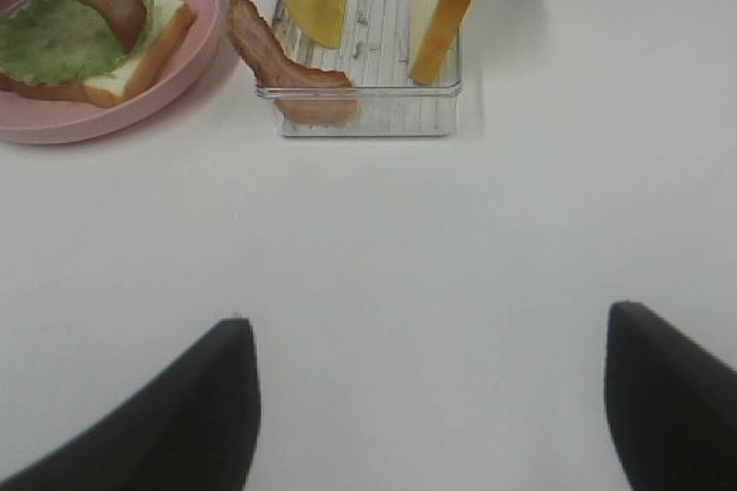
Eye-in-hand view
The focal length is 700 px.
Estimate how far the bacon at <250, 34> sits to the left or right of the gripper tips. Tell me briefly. Should be 9.9 cm left.
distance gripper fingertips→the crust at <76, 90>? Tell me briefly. The crust at <76, 90> is 44.7 cm away.
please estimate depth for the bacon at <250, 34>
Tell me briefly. It's 43.4 cm away.
